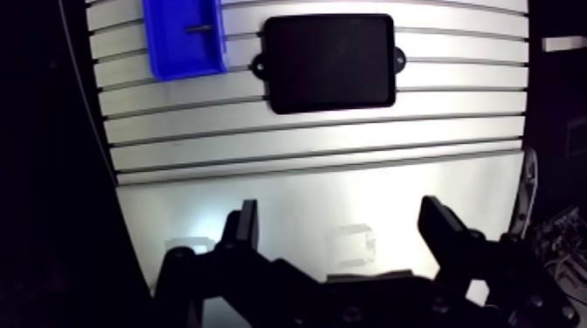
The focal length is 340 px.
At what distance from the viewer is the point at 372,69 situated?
497 millimetres

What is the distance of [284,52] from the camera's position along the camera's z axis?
481 mm

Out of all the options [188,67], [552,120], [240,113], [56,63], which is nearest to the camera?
[188,67]

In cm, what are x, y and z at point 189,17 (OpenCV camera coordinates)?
(-13.8, -22.8, 46.0)

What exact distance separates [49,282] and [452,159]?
174.6cm

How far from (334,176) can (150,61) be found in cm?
34.1

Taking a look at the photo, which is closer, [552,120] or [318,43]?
[318,43]

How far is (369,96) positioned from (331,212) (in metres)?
0.21

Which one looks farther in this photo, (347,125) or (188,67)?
(347,125)

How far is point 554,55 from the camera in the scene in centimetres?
139.2

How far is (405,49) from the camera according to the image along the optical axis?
49.3 centimetres

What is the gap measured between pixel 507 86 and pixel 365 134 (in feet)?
1.01

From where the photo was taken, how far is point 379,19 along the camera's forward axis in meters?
0.47

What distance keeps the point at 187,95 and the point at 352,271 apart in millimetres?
448

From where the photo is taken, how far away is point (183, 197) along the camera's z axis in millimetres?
557

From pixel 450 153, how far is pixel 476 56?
18.6 cm

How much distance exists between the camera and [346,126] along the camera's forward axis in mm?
538

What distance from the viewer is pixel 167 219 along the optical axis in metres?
0.57

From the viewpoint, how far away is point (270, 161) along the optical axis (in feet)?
1.82

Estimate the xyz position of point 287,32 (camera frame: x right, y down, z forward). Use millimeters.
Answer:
(10, -200, 470)

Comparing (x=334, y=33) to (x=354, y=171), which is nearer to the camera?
(x=334, y=33)

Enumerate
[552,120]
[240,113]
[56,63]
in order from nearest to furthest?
1. [240,113]
2. [56,63]
3. [552,120]

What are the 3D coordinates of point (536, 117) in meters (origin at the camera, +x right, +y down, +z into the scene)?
(1.486, -0.292, 1.513)
